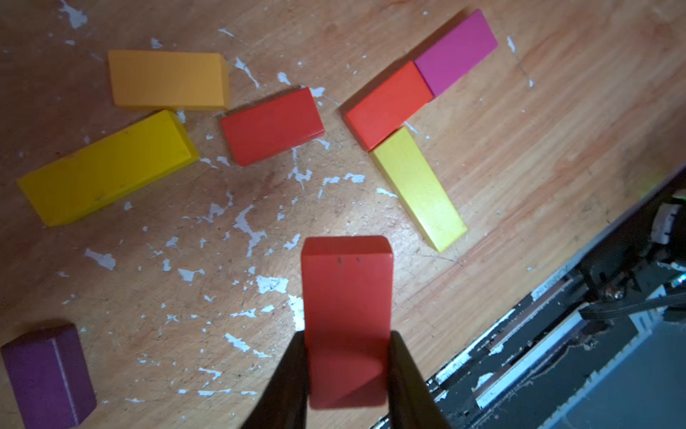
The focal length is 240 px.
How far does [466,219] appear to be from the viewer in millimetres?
198

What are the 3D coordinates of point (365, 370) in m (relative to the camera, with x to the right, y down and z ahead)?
(0.007, 0.055, 0.086)

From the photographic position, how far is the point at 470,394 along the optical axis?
0.718 ft

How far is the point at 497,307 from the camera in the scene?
0.692 ft

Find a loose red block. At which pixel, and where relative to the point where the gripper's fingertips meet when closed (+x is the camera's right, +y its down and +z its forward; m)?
[273,126], offset (-0.047, -0.099, 0.059)

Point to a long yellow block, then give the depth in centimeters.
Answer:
(419, 189), 17.4 centimeters

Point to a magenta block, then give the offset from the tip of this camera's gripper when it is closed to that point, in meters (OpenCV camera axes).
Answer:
(454, 52), offset (0.075, -0.152, 0.073)

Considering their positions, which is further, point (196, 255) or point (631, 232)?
point (631, 232)

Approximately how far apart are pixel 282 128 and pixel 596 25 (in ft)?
0.886

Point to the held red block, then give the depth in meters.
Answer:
(346, 319), 0.081 meters

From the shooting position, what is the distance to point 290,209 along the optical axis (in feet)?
0.574

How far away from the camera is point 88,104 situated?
0.149m

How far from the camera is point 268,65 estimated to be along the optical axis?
0.535 feet

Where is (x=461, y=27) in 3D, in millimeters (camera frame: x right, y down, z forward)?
(79, -117, 167)

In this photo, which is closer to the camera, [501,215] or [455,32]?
[455,32]

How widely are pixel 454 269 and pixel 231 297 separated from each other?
0.578ft

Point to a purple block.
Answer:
(46, 375)

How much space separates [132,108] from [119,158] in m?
0.031

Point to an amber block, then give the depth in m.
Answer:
(168,79), 0.142 m

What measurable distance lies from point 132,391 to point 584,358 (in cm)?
38.7

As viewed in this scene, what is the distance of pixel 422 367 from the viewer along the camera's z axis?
0.205 m

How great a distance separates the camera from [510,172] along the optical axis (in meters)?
0.200

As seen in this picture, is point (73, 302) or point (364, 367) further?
point (73, 302)
